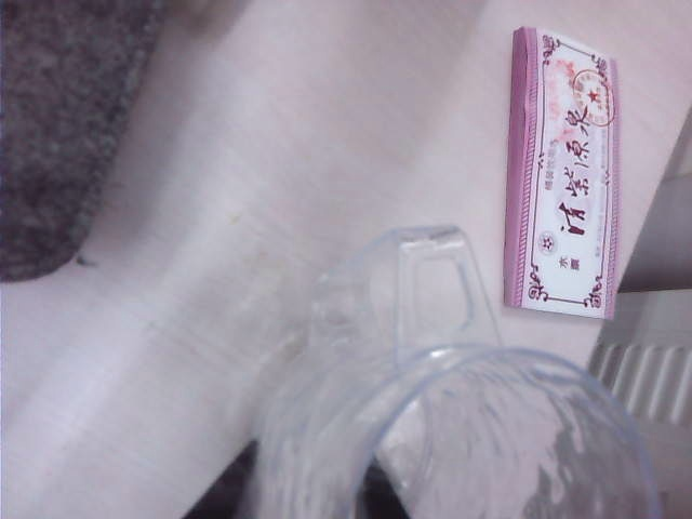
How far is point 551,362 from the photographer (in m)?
0.220

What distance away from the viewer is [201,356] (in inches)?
6.61

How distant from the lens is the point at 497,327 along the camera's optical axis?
213mm

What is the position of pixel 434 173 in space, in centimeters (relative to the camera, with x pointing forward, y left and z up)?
(20.9, -3.4, 3.7)

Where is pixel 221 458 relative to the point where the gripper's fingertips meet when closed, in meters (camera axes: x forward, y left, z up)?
(0.072, 0.036, -0.029)

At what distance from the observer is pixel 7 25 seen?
0.097 metres

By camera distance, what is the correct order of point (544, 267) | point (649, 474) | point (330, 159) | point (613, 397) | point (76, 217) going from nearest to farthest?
1. point (76, 217)
2. point (330, 159)
3. point (544, 267)
4. point (649, 474)
5. point (613, 397)

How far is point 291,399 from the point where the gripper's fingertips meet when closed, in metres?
0.084

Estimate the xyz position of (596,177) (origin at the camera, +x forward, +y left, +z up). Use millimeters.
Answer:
(231, -113, 39)

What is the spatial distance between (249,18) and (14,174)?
119 mm

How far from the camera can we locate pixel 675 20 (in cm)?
27.8

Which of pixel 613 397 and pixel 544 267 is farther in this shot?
pixel 613 397

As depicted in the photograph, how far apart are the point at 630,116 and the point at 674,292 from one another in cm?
14.4

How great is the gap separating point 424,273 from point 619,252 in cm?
10.3

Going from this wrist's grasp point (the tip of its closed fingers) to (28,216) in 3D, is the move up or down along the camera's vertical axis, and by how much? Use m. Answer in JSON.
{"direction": "up", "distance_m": 0.047}

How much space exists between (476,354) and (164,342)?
122 millimetres

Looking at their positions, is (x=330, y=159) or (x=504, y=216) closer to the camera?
(x=330, y=159)

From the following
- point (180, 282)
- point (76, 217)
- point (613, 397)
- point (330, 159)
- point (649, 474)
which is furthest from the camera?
point (613, 397)

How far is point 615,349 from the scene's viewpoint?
35.0 cm

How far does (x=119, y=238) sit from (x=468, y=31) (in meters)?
0.172

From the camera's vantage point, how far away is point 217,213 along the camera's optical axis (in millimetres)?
175

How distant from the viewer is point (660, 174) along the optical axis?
0.259 m

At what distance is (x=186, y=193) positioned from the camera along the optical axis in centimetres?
17.2

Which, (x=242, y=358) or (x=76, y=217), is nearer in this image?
(x=76, y=217)

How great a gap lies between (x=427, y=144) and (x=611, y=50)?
0.126 meters

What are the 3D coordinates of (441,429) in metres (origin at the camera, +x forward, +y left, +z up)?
(0.193, -0.034, -0.066)

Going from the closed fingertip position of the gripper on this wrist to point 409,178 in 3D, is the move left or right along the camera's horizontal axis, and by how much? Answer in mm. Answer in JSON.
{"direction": "right", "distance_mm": 32}
